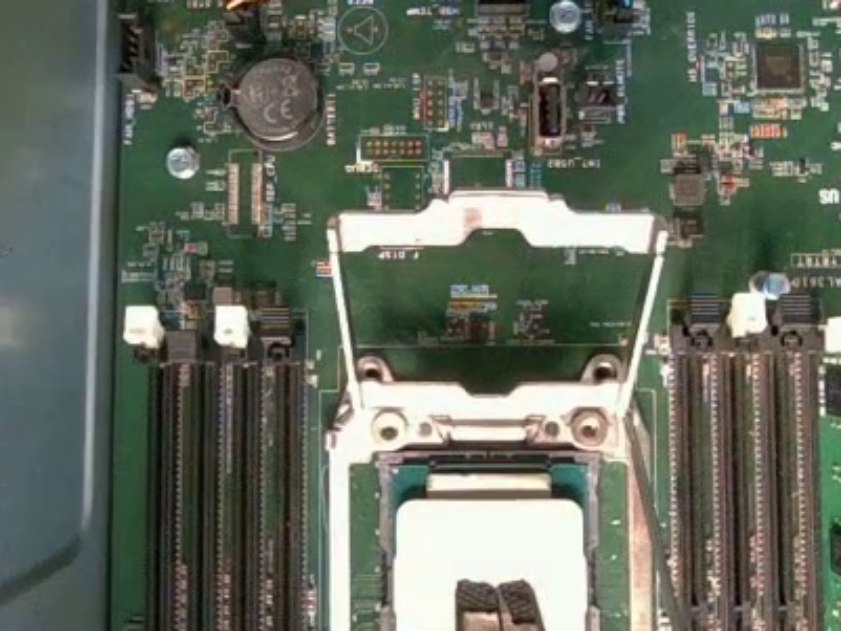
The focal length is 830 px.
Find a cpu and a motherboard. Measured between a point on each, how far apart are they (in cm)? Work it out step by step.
Cpu: at (491, 548), depth ~ 18.7 cm
Motherboard: at (785, 133), depth ~ 20.1 cm
Difference in the image plane ~ 12.0 cm
Depth difference = 20.1 - 18.7 = 1.4 cm
Straight-line distance = sqrt(difference in the image plane**2 + depth difference**2) = sqrt(12.0**2 + 1.4**2) = 12.1 cm
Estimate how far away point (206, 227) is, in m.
0.203
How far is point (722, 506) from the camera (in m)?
0.193
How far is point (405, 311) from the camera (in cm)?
20.0
